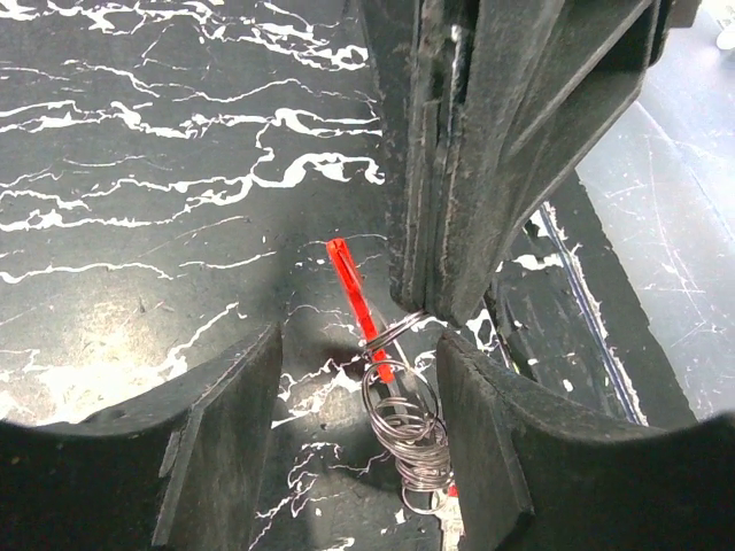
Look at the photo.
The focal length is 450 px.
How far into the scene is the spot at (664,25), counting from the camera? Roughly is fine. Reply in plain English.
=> The depth at the spot at (664,25) is 102 millimeters.
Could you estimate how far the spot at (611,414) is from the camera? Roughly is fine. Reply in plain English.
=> By my estimate, the spot at (611,414) is 297 millimeters from the camera.
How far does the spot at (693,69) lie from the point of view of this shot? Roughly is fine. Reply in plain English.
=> The z-distance from the camera to the spot at (693,69) is 528 millimeters.
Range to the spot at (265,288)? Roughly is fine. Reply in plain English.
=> Seen from the camera, the spot at (265,288) lies at a depth of 256 millimeters.
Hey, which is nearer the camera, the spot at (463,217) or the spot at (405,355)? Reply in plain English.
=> Of the spot at (463,217) and the spot at (405,355), the one in front from the camera's view is the spot at (463,217).
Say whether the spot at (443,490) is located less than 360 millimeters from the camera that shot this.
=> Yes
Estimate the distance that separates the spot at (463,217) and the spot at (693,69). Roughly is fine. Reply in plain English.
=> From the spot at (463,217) to the spot at (693,69) it is 626 millimeters.
